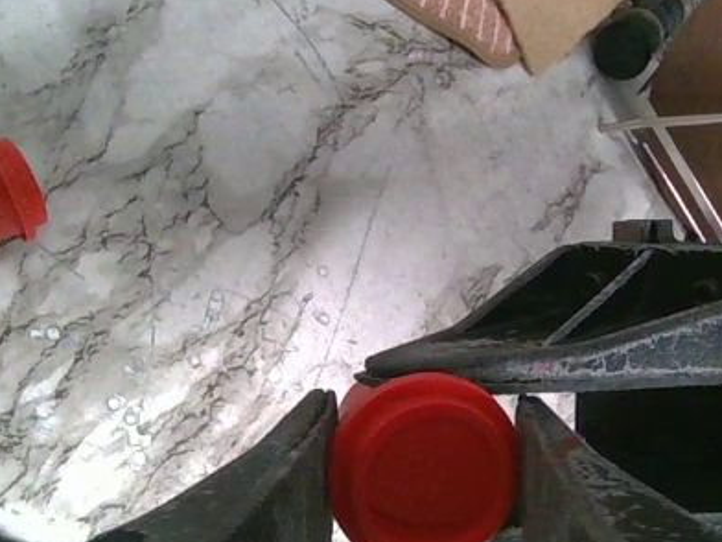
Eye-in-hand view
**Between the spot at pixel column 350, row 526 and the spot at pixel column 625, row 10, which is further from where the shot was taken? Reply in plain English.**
Measured from the camera, the farther of the spot at pixel column 625, row 10 and the spot at pixel column 350, row 526 is the spot at pixel column 625, row 10.

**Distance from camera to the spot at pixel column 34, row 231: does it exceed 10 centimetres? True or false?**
True.

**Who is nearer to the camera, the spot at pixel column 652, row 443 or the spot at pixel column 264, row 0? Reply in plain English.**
Of the spot at pixel column 652, row 443 and the spot at pixel column 264, row 0, the camera is closer to the spot at pixel column 652, row 443.

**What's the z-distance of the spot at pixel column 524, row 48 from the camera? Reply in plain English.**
The spot at pixel column 524, row 48 has a depth from the camera of 45.5 centimetres.

